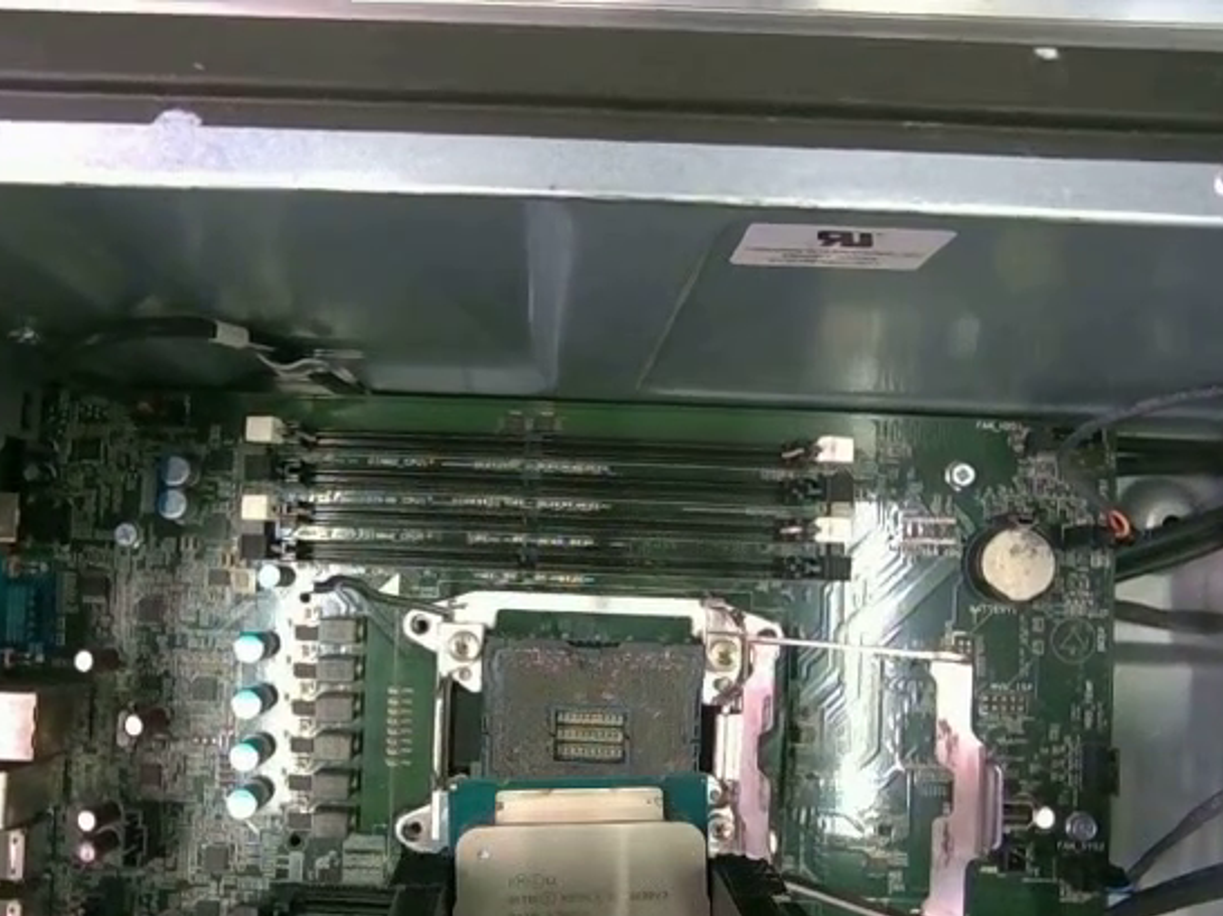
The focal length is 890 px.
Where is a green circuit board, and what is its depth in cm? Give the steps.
Position in the image: (832, 527)
Opposite edges: (95, 707), (1110, 696)
Apparent size = sqrt((1110 - 95)^2 + (707 - 696)^2) = 1015 px
Actual size ≈ 28.0 cm
Depth = focal length * actual size / apparent size = 890 * 28.0 / 1015 = 24.6 cm
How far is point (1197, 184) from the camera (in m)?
0.096
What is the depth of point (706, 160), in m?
0.096
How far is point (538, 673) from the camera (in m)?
0.241
